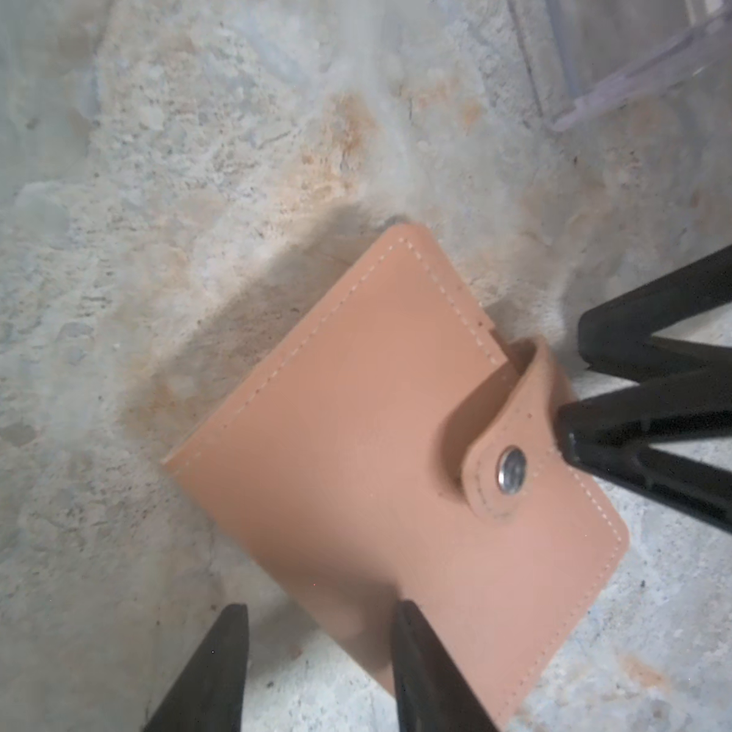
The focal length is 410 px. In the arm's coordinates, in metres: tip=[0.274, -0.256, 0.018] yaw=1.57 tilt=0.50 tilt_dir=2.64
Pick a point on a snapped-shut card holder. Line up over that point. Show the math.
Snapped-shut card holder: pixel (361, 456)
Going straight down, the gripper lands at: (316, 622)
Gap right in the image ≈ 0.010 m
Gap up in the image ≈ 0.036 m
Image right, in the arm's axes = (cos(yaw), sin(yaw)) = (cos(1.57), sin(1.57)) = (0.001, 1.000)
Image up, in the arm's axes = (-sin(yaw), cos(yaw)) = (-1.000, 0.001)
Move = gap right × image right + gap up × image up = 0.010 × (0.001, 1.000) + 0.036 × (-1.000, 0.001) = (-0.036, 0.010) m
Goal = tip + move = (0.274, -0.256) + (-0.036, 0.010) = (0.238, -0.246) m
Distance to move = √((-0.036)² + 0.010²) = 0.037 m
Lined up to begin with (within 0.02 m)? 0.037 ≥ 0.02, so no
